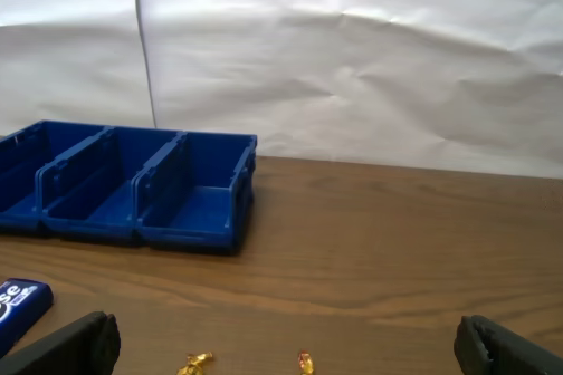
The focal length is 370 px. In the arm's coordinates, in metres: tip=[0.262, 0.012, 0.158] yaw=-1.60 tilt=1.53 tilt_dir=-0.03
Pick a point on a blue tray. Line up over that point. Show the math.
Blue tray: pixel (103, 183)
Going straight down, the gripper lands: below the picture
Error right in the picture ≈ -0.238 m
Error up in the picture ≈ 0.333 m
Picture right, in the arm's axes = (cos(yaw), sin(yaw)) = (cos(-1.60), sin(-1.60)) = (-0.029, -1.000)
Picture up, in the arm's axes = (-sin(yaw), cos(yaw)) = (1.000, -0.029)
Move = error right × picture right + error up × picture up = -0.238 × (-0.029, -1.000) + 0.333 × (1.000, -0.029) = (0.340, 0.228) m
Target = tip + move = (0.262, 0.012) + (0.340, 0.228) = (0.602, 0.240) m
Distance to move = √(0.340² + 0.228²) = 0.409 m
Lined up already (within 0.02 m)? 0.409 ≥ 0.02, so no
